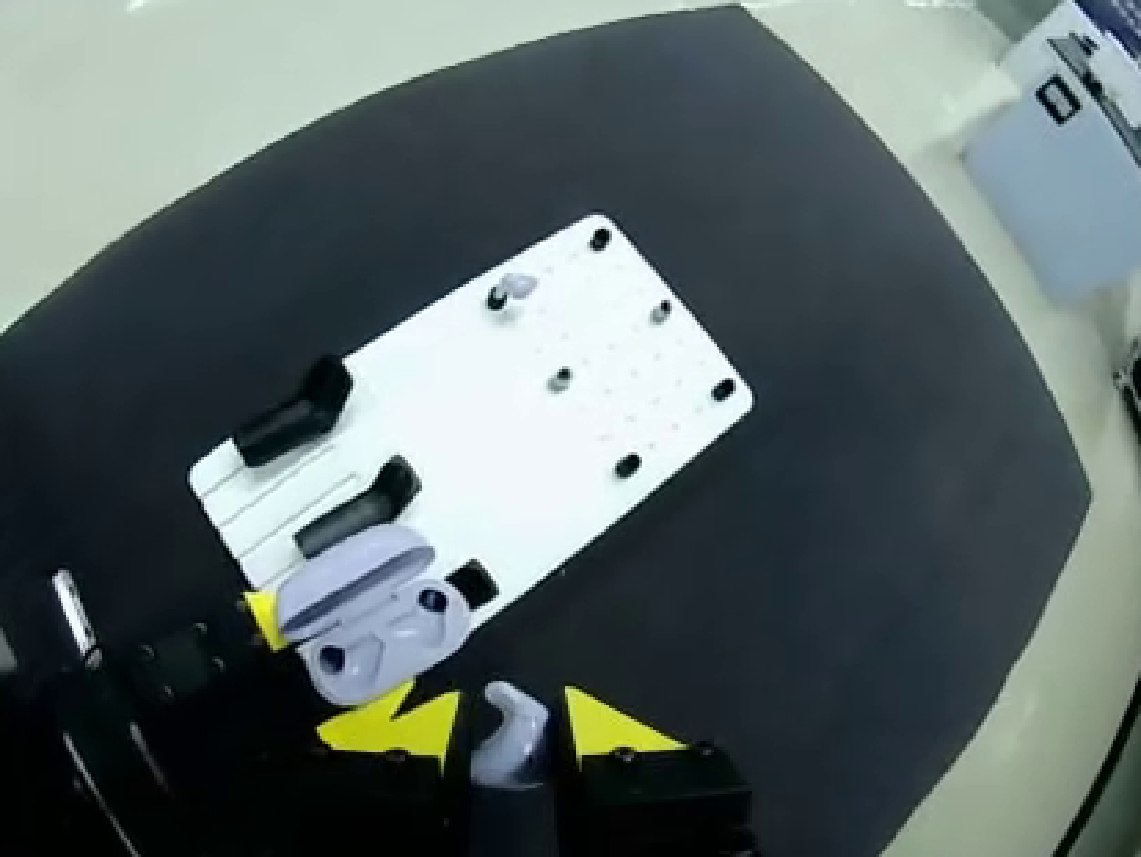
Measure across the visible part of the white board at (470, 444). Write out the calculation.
Real size ≈ 15.6 cm
Opposite edges: (393, 332), (556, 568)
Apparent size = √((556 − 393)² + (568 − 332)²) = 287 px
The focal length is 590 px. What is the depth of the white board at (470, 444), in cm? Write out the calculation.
Distance from the camera = focal length × real size ÷ apparent size = 590 × 15.6 ÷ 287 = 32.1 cm
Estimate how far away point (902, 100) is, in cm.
74.4
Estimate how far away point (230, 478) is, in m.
0.279
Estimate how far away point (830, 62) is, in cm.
59.3
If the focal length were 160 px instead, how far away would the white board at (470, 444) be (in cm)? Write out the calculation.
Distance from the camera = focal length × real size ÷ apparent size = 160 × 15.6 ÷ 287 = 8.7 cm
